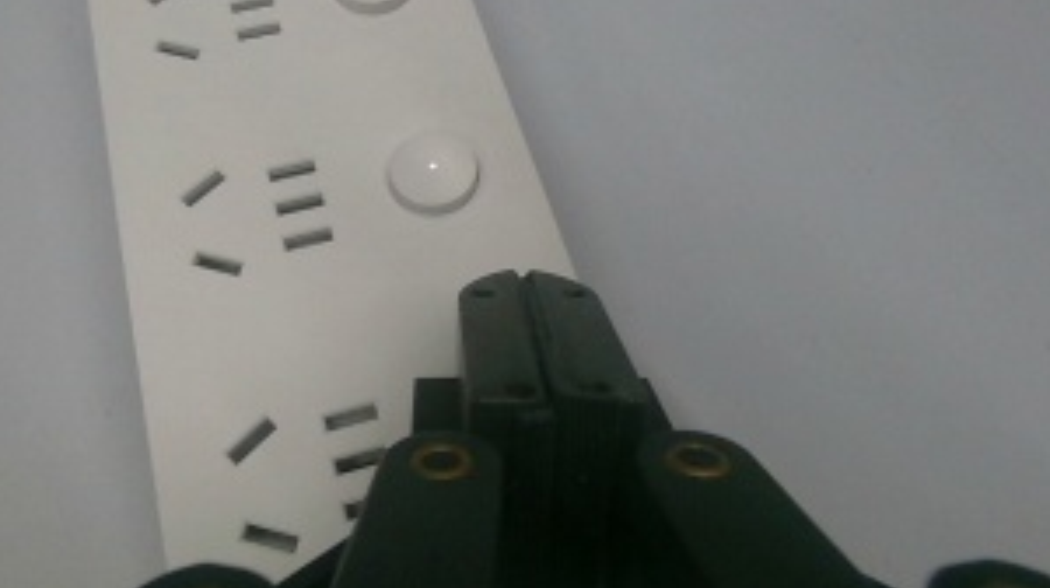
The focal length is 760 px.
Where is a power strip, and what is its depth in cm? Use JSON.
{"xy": [327, 183], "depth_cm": 12.2}
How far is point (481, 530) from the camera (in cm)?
6.2
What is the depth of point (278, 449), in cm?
10.6
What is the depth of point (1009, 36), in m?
0.178
